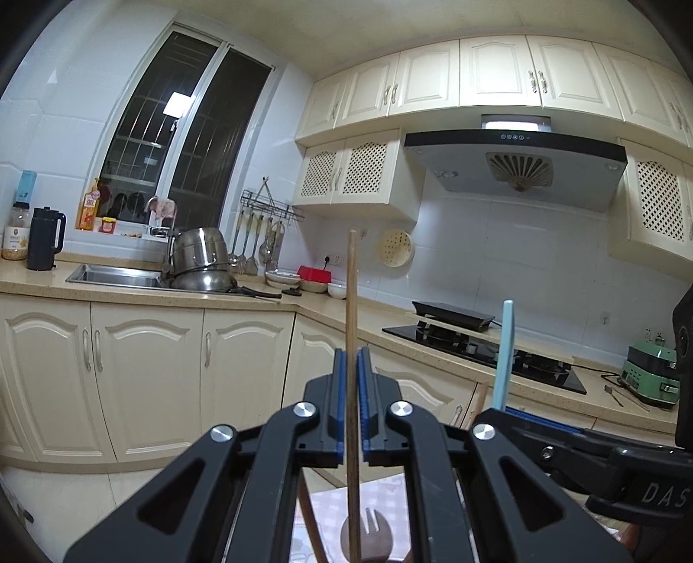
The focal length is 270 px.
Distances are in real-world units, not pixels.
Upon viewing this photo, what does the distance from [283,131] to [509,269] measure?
1.571 meters

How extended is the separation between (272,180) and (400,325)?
1170 millimetres

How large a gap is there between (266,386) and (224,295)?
46.8 centimetres

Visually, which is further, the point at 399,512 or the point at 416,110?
the point at 416,110

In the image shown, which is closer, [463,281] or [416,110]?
[416,110]

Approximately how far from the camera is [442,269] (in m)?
1.341

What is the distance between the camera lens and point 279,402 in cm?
120.7

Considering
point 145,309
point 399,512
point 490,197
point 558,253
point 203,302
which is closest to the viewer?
point 399,512

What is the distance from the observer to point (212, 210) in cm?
139.1

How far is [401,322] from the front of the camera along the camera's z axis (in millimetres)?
1204

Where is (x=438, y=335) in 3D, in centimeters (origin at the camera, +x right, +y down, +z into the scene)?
(33.5, 17.1, 95.3)

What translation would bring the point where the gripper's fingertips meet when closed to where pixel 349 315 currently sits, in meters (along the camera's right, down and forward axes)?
(0.000, -0.022, 0.002)

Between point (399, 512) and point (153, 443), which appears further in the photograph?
point (153, 443)

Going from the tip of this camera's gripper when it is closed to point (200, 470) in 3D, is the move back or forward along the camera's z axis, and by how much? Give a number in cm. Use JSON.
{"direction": "back", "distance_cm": 7.8}

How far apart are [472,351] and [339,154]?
1.289m

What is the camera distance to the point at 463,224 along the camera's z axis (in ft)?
4.185

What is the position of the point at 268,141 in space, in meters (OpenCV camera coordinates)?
(-0.509, -0.934, 1.437)

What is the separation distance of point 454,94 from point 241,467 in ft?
4.299

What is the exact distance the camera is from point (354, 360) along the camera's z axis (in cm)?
11.7

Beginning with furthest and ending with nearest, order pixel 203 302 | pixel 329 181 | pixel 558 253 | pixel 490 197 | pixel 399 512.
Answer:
pixel 329 181
pixel 490 197
pixel 558 253
pixel 203 302
pixel 399 512

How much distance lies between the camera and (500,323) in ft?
3.692

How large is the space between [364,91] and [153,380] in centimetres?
170.9

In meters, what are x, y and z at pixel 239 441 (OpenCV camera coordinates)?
(-0.034, 0.047, 0.067)

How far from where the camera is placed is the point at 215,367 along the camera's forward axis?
911 mm

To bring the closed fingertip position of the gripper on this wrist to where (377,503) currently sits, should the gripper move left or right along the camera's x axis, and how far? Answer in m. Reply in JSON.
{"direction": "right", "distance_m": 0.037}

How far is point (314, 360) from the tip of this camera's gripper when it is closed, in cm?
99.8

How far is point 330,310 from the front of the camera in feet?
3.893
